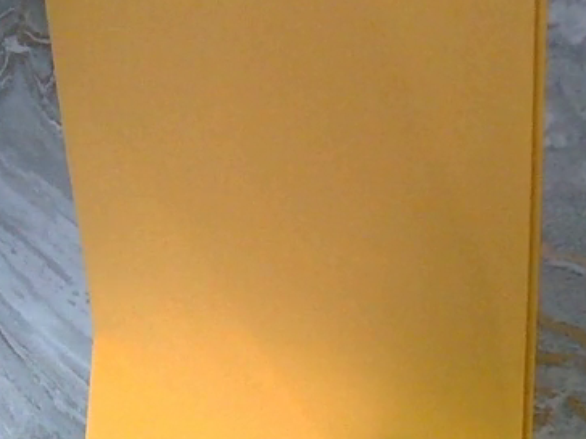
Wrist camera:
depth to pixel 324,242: 8.9 cm
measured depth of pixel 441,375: 7.9 cm
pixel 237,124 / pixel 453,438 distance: 5.5 cm
